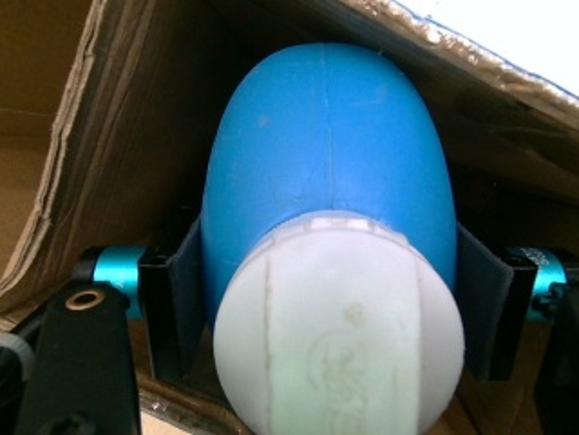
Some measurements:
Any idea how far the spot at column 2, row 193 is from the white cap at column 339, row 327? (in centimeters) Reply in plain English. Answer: The spot at column 2, row 193 and the white cap at column 339, row 327 sit about 14.4 cm from each other.
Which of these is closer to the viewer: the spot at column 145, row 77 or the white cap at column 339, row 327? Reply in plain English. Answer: Depth-wise, of the spot at column 145, row 77 and the white cap at column 339, row 327, the nearer is the white cap at column 339, row 327.
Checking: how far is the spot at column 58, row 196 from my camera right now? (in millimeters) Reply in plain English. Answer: The camera sees the spot at column 58, row 196 at a depth of 89 mm.
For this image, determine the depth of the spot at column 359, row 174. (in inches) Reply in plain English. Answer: The spot at column 359, row 174 lies at roughly 2.9 in from the camera.
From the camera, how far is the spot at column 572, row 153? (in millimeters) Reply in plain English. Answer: The distance between the lens and the spot at column 572, row 153 is 89 mm.
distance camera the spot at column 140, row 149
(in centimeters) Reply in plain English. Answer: Looking through the camera, the spot at column 140, row 149 is about 12.0 cm away.
